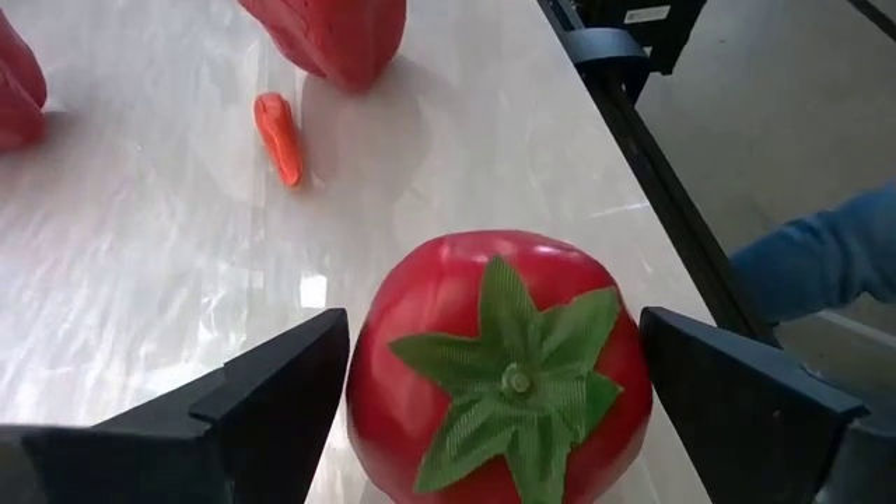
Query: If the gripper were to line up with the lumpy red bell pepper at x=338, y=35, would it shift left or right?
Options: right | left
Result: left
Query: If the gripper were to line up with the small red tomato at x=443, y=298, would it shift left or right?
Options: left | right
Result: left
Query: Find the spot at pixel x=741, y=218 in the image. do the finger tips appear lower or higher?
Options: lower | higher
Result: lower
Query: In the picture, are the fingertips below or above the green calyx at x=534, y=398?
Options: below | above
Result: above
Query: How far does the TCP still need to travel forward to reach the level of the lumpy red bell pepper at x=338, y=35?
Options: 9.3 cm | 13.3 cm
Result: 9.3 cm
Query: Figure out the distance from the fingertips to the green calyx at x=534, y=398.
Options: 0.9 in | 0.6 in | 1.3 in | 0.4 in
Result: 1.3 in
